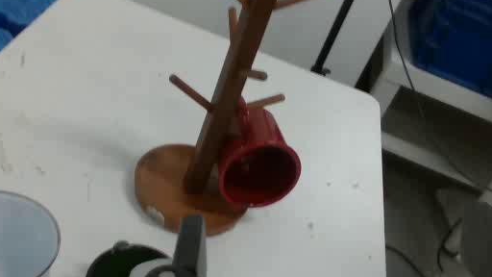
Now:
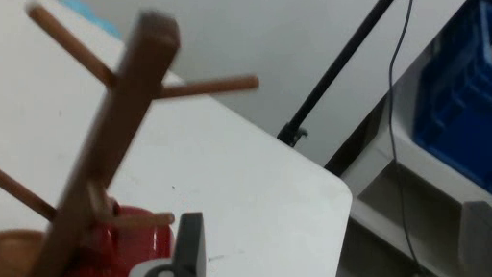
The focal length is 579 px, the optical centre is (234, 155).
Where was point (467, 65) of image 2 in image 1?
out of view
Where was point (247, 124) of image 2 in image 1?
[286, 65]
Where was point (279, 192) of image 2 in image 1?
[324, 108]
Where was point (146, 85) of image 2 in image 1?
[272, 0]
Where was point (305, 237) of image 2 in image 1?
[351, 134]
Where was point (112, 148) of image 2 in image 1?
[252, 47]
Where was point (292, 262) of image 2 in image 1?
[348, 151]
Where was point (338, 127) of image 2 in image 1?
[350, 66]
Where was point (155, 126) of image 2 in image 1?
[222, 75]
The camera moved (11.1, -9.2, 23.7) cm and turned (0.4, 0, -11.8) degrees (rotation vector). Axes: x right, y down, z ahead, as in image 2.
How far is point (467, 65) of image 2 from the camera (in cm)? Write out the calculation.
Same point in image 1: out of view, so can't triangulate
Depth by eye: about 127.6 cm
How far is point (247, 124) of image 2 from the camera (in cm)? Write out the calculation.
Same point in image 1: (286, 65)
Lens distortion: small
With the camera's turn undone = (286, 65) rotated by (-0.4, 0, 11.8) degrees = (303, 82)
Parallax in x = 303 - 247 = 56 px
Pixels from centre = 303 - 234 = 69 px
Depth = (focal length * move right - pixels from centre * move ahead) / parallax = (579 * 11.1 - 69 * 23.7) / 56 = (6426.9 - 1635.3) / 56 = 4791.6 / 56 = 85.6 cm
